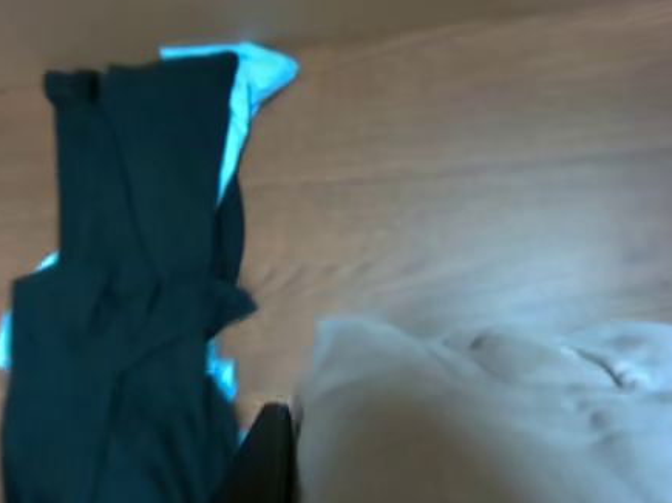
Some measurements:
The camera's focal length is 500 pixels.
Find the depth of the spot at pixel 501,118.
49.6cm

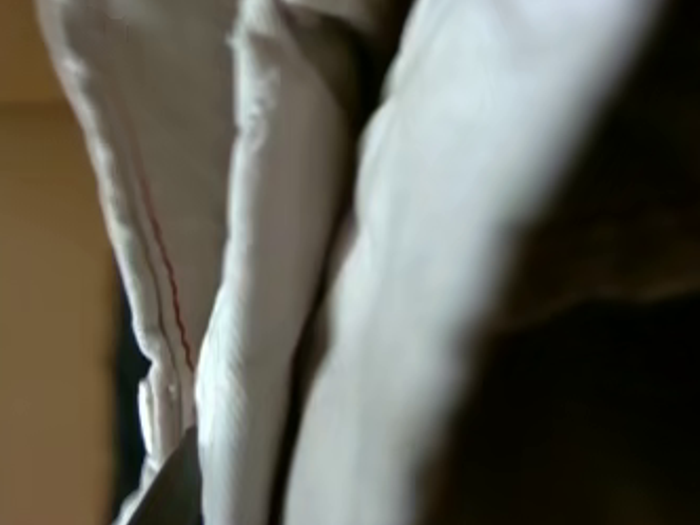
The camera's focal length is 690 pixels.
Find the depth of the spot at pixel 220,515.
6.8cm

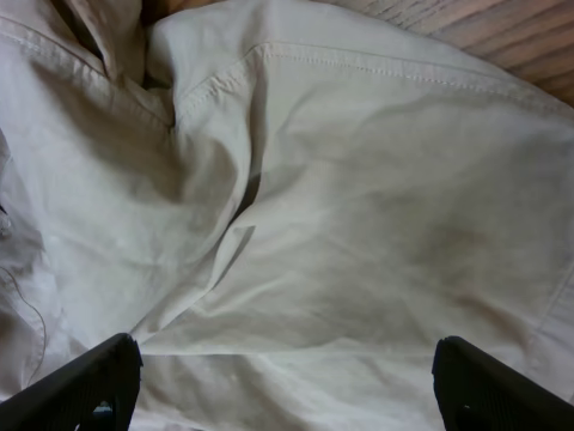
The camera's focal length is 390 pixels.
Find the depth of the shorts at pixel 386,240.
17.3cm

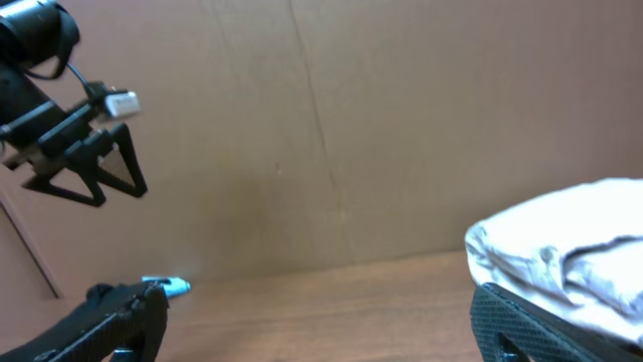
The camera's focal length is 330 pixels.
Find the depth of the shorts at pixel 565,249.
35.0cm

